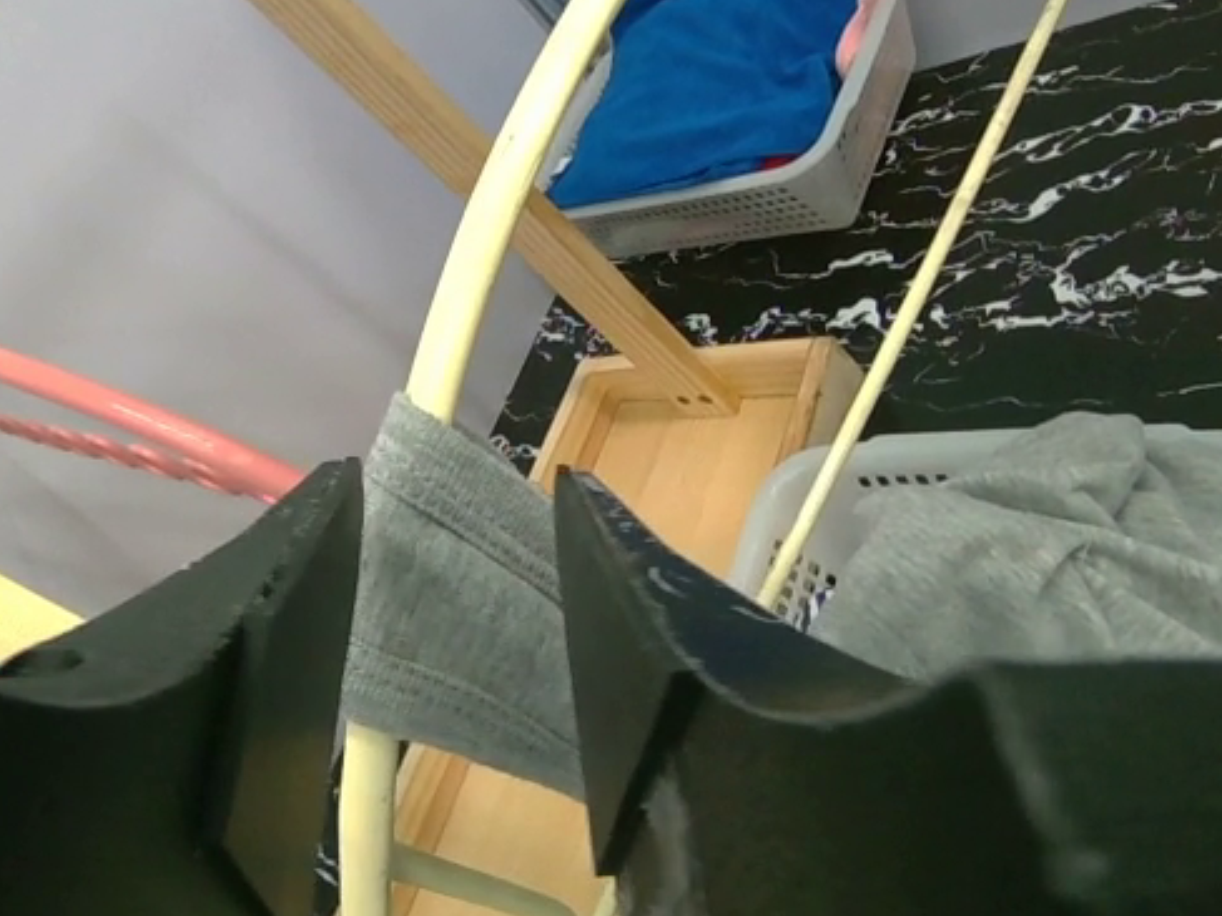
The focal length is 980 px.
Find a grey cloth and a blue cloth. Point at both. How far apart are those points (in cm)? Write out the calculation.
Grey cloth: at (455, 656), depth ≈ 16.3 cm
Blue cloth: at (723, 79), depth ≈ 81.2 cm
Offset across the image ≈ 35.7 cm
Depth offset = 81.2 - 16.3 = 64.9 cm
Distance = √(offset across the image² + depth offset²) = √(35.7² + 64.9²) = 74.1 cm
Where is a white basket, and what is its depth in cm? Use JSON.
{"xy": [924, 455], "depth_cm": 48.5}
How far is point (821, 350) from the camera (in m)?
0.645
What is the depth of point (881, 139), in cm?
78.8
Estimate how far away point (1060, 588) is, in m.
0.306
